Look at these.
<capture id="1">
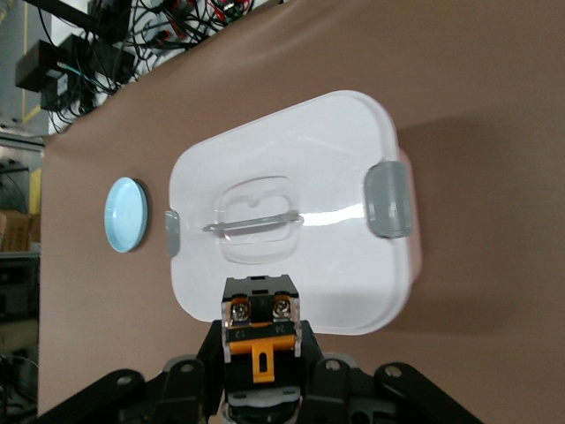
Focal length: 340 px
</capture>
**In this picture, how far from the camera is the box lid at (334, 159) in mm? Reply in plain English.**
About 329 mm.

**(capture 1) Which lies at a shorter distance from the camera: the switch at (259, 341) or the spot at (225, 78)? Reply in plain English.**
It looks like the switch at (259, 341) is nearer.

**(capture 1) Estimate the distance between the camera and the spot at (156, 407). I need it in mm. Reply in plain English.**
91 mm, roughly.

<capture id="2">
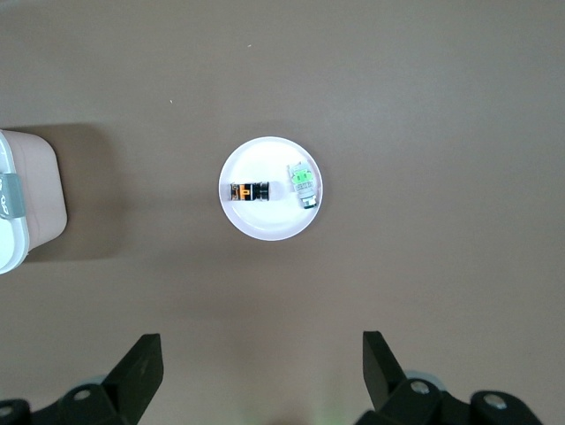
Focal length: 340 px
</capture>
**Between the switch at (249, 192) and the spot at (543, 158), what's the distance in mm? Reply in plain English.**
It comes to 515 mm.

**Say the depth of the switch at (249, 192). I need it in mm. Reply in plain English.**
592 mm, roughly.

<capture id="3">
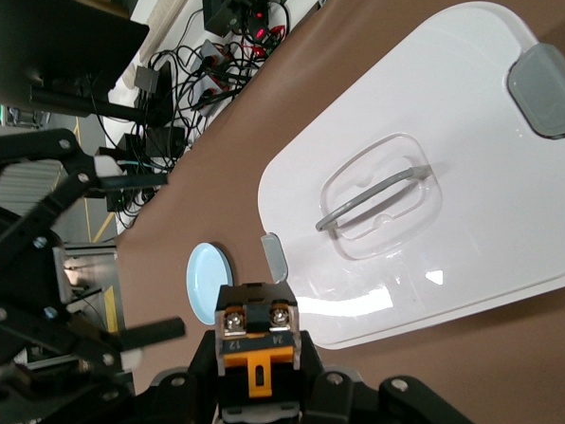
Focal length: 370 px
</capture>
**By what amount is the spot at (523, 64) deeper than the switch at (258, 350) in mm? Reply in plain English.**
129 mm.

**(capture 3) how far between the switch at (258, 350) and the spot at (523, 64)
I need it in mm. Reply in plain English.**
About 264 mm apart.

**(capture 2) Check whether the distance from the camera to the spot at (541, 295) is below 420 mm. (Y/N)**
N

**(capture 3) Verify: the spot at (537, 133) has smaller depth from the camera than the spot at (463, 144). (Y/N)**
Y

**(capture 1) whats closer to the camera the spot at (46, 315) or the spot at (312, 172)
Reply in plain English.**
The spot at (312, 172) is nearer the lens.

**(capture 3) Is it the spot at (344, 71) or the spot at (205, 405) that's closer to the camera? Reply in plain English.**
The closer one is the spot at (205, 405).

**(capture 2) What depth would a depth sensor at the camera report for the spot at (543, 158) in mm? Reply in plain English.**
Close to 591 mm.

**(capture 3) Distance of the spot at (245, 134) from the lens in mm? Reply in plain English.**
The spot at (245, 134) sits about 749 mm away.

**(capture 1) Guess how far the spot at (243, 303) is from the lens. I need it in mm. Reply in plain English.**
It's about 131 mm away.

